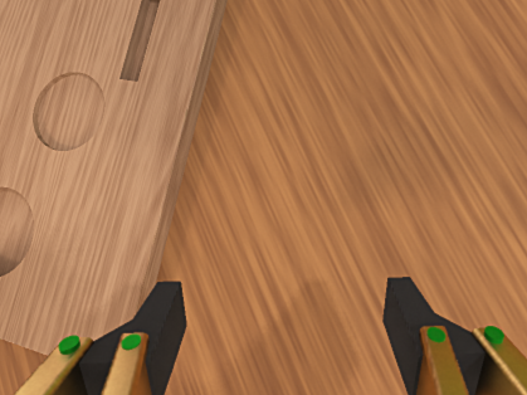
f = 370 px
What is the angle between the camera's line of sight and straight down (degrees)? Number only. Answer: 16
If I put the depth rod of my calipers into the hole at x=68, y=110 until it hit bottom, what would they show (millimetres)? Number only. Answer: 3
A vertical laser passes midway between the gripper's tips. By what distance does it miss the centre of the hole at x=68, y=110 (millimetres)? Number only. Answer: 144
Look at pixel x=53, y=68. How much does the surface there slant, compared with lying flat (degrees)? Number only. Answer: 0
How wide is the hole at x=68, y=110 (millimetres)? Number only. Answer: 41
